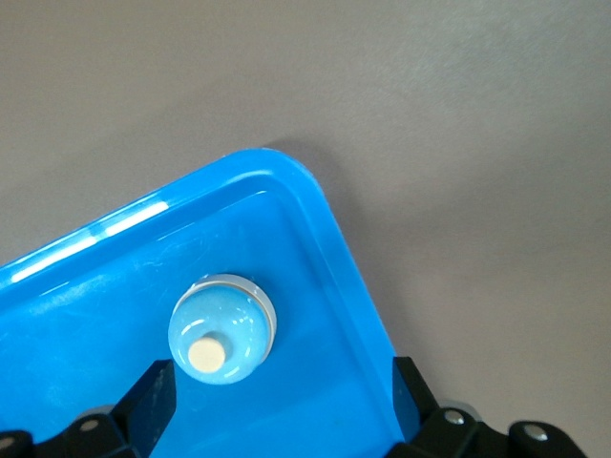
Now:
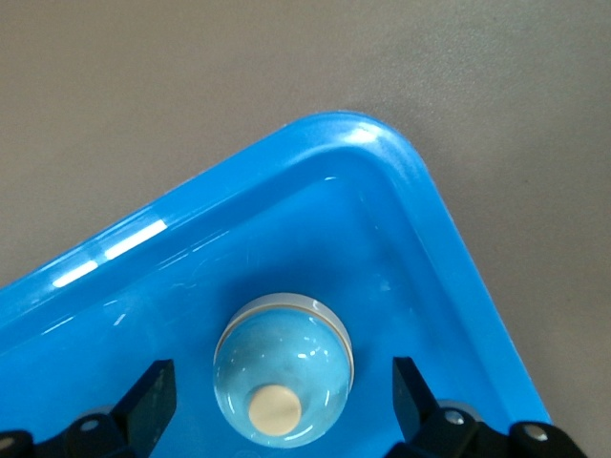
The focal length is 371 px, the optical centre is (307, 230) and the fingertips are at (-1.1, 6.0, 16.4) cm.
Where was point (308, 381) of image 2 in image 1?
[233, 337]
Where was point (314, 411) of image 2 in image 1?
[236, 359]
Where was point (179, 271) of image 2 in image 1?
[150, 253]
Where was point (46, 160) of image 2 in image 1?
[54, 162]
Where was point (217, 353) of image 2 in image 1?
[174, 314]
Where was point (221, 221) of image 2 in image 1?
[181, 219]
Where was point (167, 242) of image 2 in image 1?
[145, 230]
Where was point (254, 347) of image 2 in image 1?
[197, 312]
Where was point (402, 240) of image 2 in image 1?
[310, 246]
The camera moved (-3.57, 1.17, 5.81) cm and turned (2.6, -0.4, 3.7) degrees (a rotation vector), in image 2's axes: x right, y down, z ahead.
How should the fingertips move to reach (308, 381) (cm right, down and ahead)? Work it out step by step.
Match in image 1: (233, 337)
Lens distortion: small
With the camera's turn undone = (233, 337) rotated by (-2.6, 0.4, -3.7) degrees = (242, 360)
Disparity in x = 242 - 308 = -66 px
Pixels from centre = 242 - 307 = -65 px
Depth = (focal length * move right - pixels from centre * move ahead) / disparity = (371 * (-3.57) - (-65) * 5.81) / (-66) = (-1324.47 - (-377.65)) / (-66) = -946.82 / (-66) = 14.3 cm
Right of the camera = (x - centre x) * depth / focal length = (308 - 307) * 14.3 / 371 = 0.0 cm
Down from the camera = (y - centre y) * depth / focal length = (381 - 230) * 14.3 / 371 = 5.8 cm
From the fingertips = (right, down, depth) - fingertips = (0.0, 5.8, 14.3) - (-1.1, 6.0, 16.4) = (1.1, -0.2, -2.1) cm
Between the fingers? yes
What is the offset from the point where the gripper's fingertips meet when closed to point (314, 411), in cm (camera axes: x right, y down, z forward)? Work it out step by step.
Match in image 1: (236, 359)
Lens distortion: small
With the camera's turn undone = (236, 359) rotated by (-2.6, 0.4, -3.7) degrees = (247, 382)
Disparity in x = 247 - 314 = -67 px
Pixels from centre = 247 - 307 = -60 px
Depth = (focal length * move right - pixels from centre * move ahead) / disparity = (371 * (-3.57) - (-60) * 5.81) / (-67) = (-1324.47 - (-348.6)) / (-67) = -975.87 / (-67) = 14.6 cm
Right of the camera = (x - centre x) * depth / focal length = (314 - 307) * 14.6 / 371 = 0.3 cm
Down from the camera = (y - centre y) * depth / focal length = (411 - 230) * 14.6 / 371 = 7.1 cm
From the fingertips = (right, down, depth) - fingertips = (0.3, 7.1, 14.6) - (-1.1, 6.0, 16.4) = (1.4, 1.1, -1.8) cm
Between the fingers? yes
